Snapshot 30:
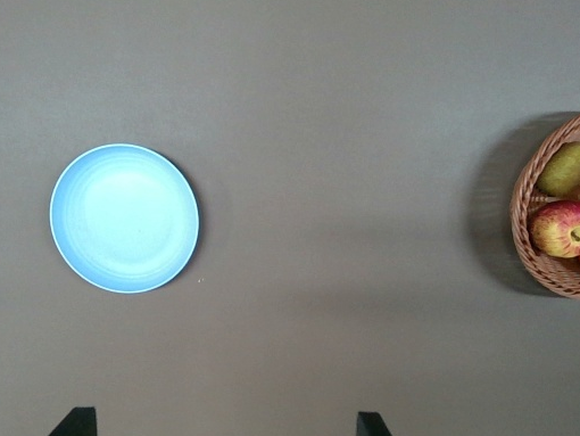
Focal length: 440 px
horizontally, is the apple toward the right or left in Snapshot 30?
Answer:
right
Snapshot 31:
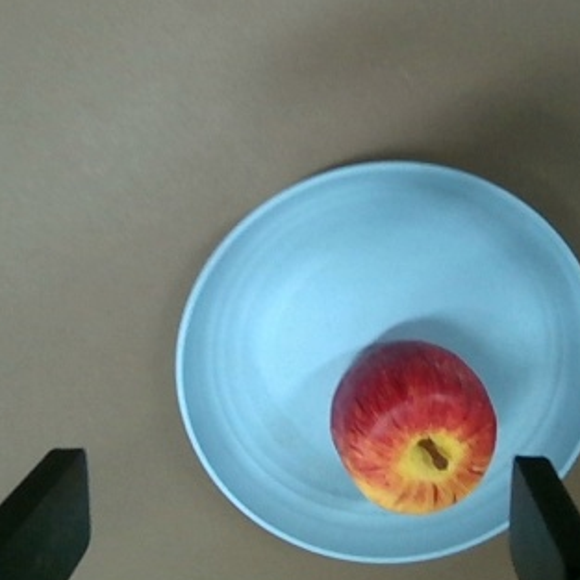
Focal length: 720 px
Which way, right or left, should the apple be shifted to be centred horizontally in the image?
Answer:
left
